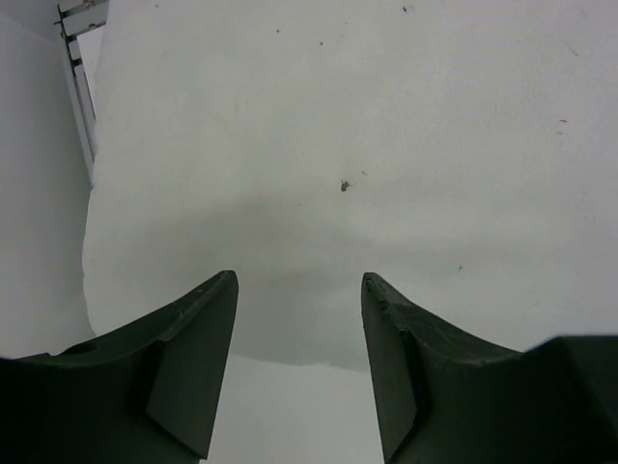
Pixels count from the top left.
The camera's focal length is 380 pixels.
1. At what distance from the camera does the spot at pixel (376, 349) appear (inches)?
about 4.5 in
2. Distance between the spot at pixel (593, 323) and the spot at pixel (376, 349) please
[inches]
about 5.7 in
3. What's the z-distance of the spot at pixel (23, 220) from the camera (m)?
about 0.434 m
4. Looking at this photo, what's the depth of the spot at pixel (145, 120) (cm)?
about 24.0 cm
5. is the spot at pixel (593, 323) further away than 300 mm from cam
no
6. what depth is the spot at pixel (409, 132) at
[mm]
about 187 mm
